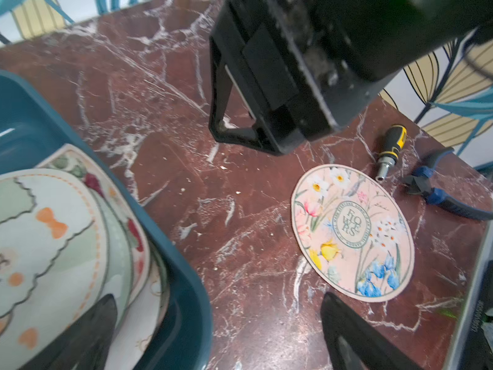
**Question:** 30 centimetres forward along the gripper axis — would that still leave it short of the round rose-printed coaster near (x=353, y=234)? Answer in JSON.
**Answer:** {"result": false}

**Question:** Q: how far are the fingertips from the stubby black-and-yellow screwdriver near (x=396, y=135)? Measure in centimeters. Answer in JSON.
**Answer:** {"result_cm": 40.4}

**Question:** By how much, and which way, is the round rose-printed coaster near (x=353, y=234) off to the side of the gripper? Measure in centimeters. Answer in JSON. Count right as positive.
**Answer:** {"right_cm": 18.6}

